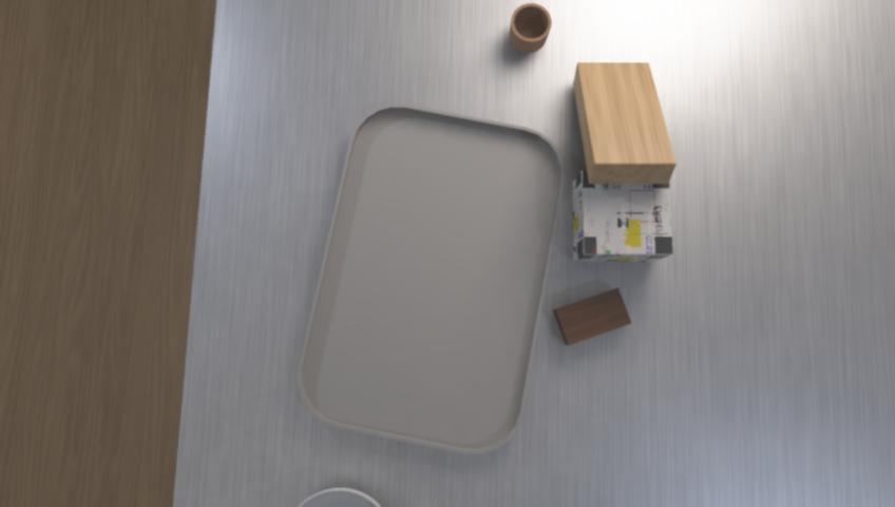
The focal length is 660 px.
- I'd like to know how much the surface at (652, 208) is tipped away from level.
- 0 deg.
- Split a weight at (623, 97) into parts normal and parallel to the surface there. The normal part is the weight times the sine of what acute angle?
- 63 deg.
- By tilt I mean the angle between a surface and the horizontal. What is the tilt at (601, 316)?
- 0 deg.
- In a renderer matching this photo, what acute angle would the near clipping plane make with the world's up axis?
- 82 deg.
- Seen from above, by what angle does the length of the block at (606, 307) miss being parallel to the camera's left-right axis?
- 19 deg.
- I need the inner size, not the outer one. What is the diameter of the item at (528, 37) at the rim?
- 1 inch.
